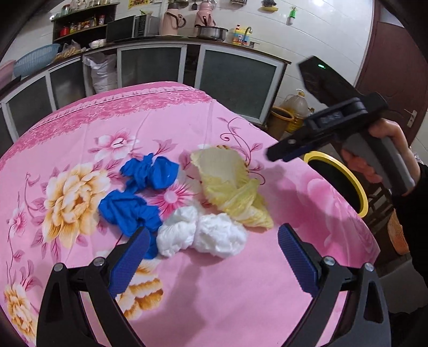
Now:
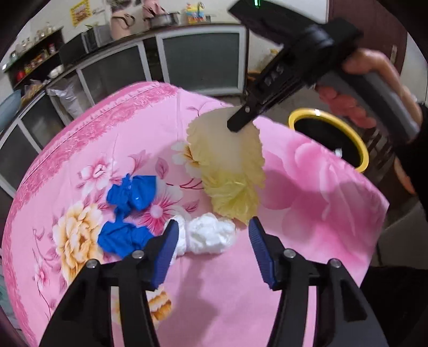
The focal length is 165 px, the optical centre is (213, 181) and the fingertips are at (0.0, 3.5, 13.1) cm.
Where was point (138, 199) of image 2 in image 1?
[158, 178]
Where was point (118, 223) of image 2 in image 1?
[128, 194]
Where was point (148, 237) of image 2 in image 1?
[155, 217]
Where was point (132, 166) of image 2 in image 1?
[156, 149]
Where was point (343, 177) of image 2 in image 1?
[346, 215]
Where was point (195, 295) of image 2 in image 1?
[192, 291]
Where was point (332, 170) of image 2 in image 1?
[337, 206]
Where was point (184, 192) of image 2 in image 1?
[202, 188]
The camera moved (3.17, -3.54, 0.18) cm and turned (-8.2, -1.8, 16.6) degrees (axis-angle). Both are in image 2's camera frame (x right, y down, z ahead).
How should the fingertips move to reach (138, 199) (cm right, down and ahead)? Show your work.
In image 1: (158, 178)
Lens distortion: small
Corrected for the turn = (158, 178) rotated by (8.2, 1.8, -16.6) degrees = (161, 170)
Parallax in y = 170 − 199 = -29 px
Pixels from centre = 170 − 181 = -11 px
Depth = (focal length × move down − pixels from centre × move ahead) ÷ parallax = (165 × (-3.54) − (-11) × 0.18) ÷ (-29) = (-584.1 − (-1.98)) ÷ (-29) = -582.12 ÷ (-29) = 20.1 cm
Right of the camera ≈ -9.9 cm
Down from the camera ≈ 2.3 cm
Offset = (right, down, depth) − fingertips = (-9.9, 2.3, 20.1) − (0.0, 3.5, 13.1) = (-9.9, -1.2, 7.0) cm
Would closing now pinch that exact spot? no
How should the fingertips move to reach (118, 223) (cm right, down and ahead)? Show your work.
In image 1: (128, 194)
Lens distortion: too large to triangulate
Estimated depth ≈ 17.5 cm
Right of the camera ≈ -11.8 cm
Down from the camera ≈ 5.2 cm
Offset = (right, down, depth) − fingertips = (-11.8, 5.2, 17.5) − (0.0, 3.5, 13.1) = (-11.8, 1.7, 4.4) cm
Would closing now pinch that exact spot? no
